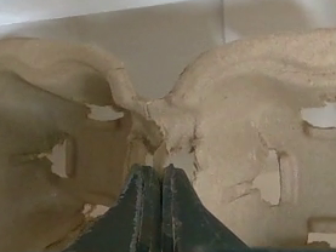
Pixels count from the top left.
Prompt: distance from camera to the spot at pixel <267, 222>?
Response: 17.5 centimetres.

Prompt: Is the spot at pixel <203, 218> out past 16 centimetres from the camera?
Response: No.

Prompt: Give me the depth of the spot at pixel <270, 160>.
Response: 17.6 centimetres.

